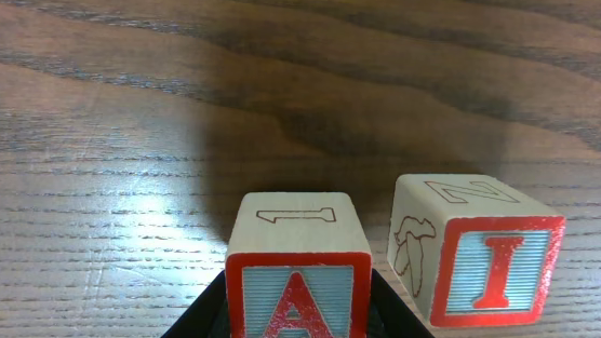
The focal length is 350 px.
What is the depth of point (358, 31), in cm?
9.2
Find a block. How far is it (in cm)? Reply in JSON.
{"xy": [477, 234], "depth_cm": 7.9}
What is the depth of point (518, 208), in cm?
8.2
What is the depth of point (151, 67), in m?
0.09
